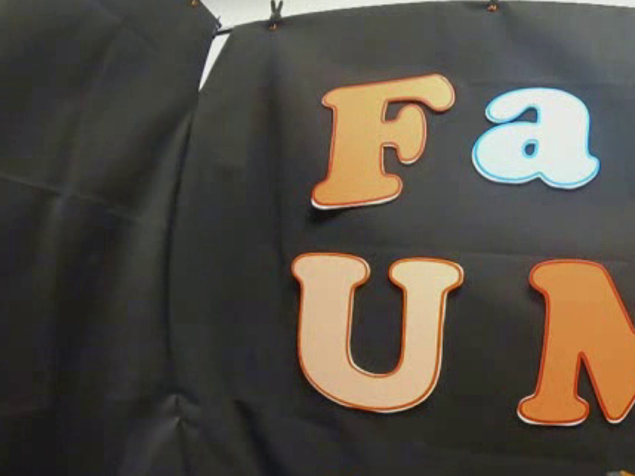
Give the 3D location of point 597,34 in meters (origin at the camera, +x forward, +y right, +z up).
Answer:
(0.835, 0.575, 0.543)

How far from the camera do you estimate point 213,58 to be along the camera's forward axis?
128.9 centimetres

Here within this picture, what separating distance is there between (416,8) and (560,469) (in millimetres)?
1246

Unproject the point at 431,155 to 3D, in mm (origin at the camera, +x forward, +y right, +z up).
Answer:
(875, 211, 180)

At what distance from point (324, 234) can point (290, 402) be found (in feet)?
1.211

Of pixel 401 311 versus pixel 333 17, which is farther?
pixel 333 17

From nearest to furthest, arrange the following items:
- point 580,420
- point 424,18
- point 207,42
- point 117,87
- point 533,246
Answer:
point 580,420, point 533,246, point 117,87, point 424,18, point 207,42

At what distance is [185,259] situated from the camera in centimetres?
97.4

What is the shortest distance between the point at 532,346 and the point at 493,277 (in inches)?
5.77

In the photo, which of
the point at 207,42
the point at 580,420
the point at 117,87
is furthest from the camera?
the point at 207,42

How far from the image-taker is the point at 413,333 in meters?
0.770

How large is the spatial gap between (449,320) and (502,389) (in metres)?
0.159

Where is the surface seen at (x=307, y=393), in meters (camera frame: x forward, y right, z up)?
(0.841, -0.033, -0.323)

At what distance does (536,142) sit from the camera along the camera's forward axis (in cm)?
78.6

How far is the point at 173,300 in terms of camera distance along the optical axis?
941mm

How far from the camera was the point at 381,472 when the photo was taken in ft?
2.437

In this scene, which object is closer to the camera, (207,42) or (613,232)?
(613,232)

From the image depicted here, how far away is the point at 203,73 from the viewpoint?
1.258 metres

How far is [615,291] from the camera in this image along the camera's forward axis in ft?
2.054

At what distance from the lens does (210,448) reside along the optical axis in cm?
84.3

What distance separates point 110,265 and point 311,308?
0.391 m

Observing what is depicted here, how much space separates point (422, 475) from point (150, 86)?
3.471ft
